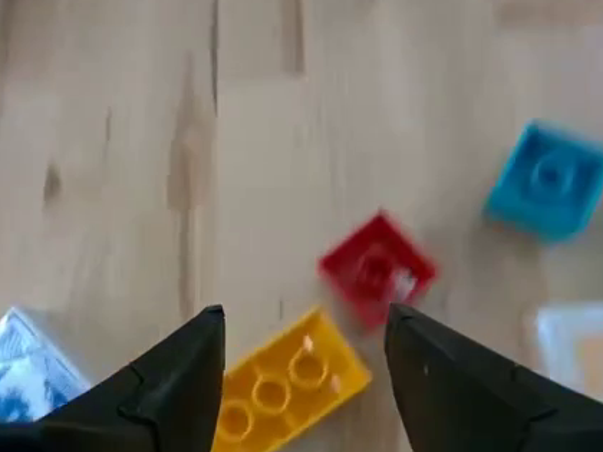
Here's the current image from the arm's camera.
camera depth of the blue-and-white paper scrap near <5, 366> - 17.3 cm
distant one of the red brick near <376, 269>, the spot at <201, 446> - The red brick near <376, 269>
viewer distance to the blue brick near <547, 177> - 17.4 cm
depth reading for the yellow brick near <277, 393> - 15.9 cm
the spot at <78, 15> depth value - 25.1 cm
camera range to the spot at <362, 329> - 18.5 cm
